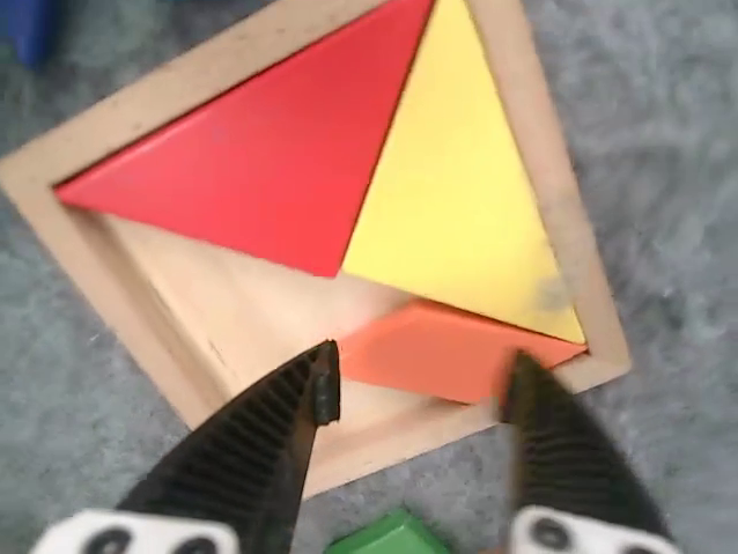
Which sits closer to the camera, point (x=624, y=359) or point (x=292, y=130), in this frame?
point (x=292, y=130)
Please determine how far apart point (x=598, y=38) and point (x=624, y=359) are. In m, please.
0.085
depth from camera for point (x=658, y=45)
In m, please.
0.124
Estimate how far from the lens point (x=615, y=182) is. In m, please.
0.136
